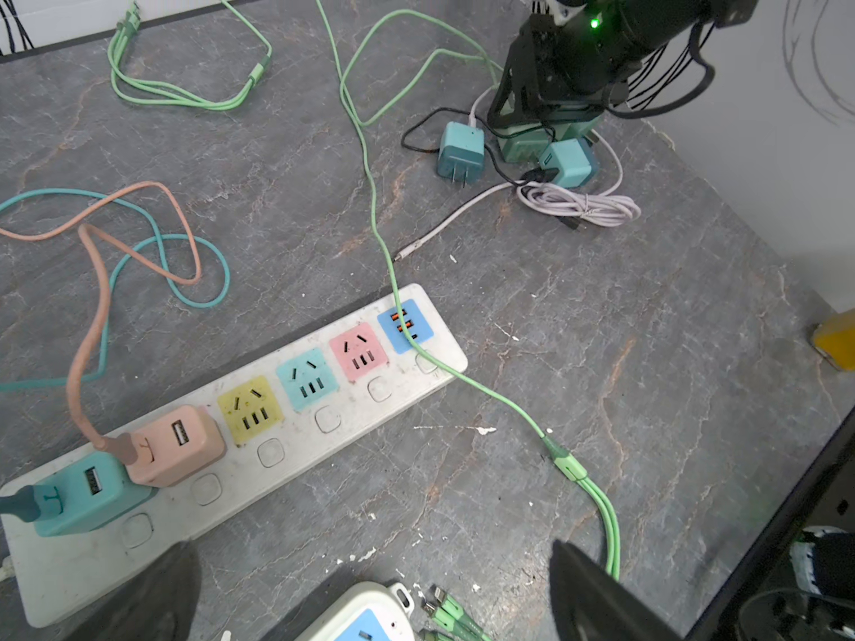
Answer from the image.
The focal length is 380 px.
Would turning the camera right swing it away from or toward the power strip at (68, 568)?
away from
Measured horizontally, which side edge of the photo is a shorter distance from the plug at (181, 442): left or right?
left
If the plug were shoved to the right across the picture, would it head toward the middle or the edge?
the middle
